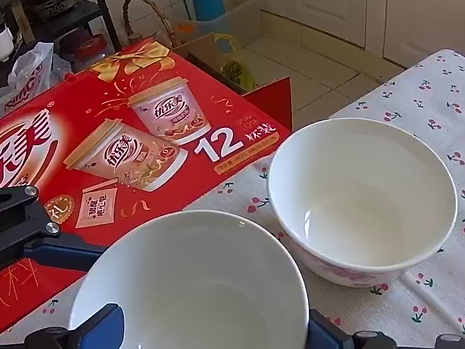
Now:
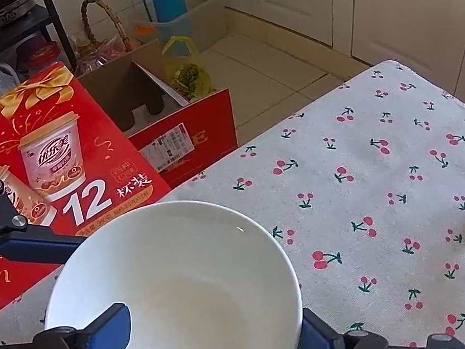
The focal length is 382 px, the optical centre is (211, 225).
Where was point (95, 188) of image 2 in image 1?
[222, 134]
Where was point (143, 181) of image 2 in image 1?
[267, 129]
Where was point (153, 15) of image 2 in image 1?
[192, 14]
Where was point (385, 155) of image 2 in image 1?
[458, 114]
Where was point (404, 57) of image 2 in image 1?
hidden
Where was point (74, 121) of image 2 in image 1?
[182, 84]
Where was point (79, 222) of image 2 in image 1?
[213, 160]
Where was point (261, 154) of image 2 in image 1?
[370, 108]
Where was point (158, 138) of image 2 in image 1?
hidden
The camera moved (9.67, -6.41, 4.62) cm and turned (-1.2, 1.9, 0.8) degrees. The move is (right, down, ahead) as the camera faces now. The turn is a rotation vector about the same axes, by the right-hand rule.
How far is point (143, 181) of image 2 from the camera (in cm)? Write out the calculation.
In image 1: (267, 129)
Lens distortion: small
Without the rotation = (267, 129) rotated by (1.2, -1.9, -0.8) degrees = (253, 120)
Disparity in x = 253 - 143 = 110 px
Pixels from centre = 253 - 211 = 42 px
Depth = (focal length · move right - pixels from centre · move ahead) / disparity = (382 · 9.67 - 42 · 4.62) / 110 = (3693.94 - 194.04) / 110 = 3499.9 / 110 = 31.8 cm
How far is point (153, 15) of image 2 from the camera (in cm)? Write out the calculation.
In image 1: (192, 14)
Lens distortion: too large to triangulate
Depth ≈ 133.1 cm
